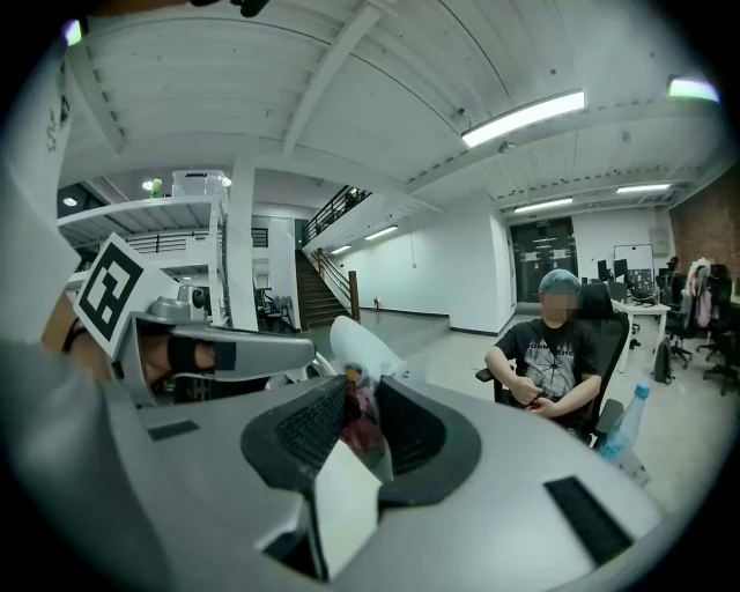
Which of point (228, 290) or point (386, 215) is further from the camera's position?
point (386, 215)

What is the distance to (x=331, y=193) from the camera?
5112 mm

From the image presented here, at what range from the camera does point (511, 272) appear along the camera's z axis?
3.85 m

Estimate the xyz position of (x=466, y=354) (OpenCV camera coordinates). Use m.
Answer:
(1.562, 0.971, 2.456)

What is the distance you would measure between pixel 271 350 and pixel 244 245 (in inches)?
66.60

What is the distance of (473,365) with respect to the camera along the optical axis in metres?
2.08

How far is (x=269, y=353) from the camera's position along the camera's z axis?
112 mm

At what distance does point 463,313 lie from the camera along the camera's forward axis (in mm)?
3404

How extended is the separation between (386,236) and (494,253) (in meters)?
2.89

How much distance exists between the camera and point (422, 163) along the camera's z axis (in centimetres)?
213.6

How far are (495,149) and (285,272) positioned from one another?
424.7cm

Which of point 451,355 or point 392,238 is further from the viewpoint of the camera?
point 392,238

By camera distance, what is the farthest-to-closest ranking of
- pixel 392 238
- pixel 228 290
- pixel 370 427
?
pixel 392 238, pixel 228 290, pixel 370 427

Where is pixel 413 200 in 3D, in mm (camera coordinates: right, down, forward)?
(825, -1665, 2875)

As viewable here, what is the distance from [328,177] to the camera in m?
2.01

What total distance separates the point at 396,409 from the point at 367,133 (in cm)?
239.5

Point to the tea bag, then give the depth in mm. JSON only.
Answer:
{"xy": [359, 389], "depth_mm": 100}

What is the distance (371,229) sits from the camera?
15.928ft
